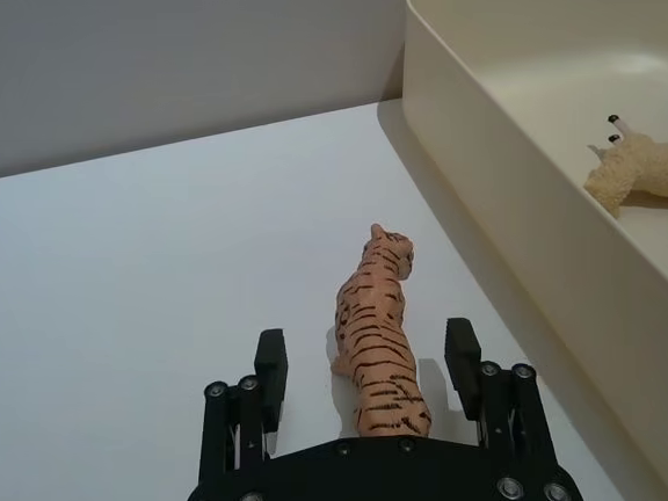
(1) Give a pixel on the cream storage box, and its distance along the optical axis in m. Answer NOT_FOUND if you can't see it.
Solution: (516, 198), 0.203 m
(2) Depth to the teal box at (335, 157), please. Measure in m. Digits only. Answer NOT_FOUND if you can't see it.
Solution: NOT_FOUND
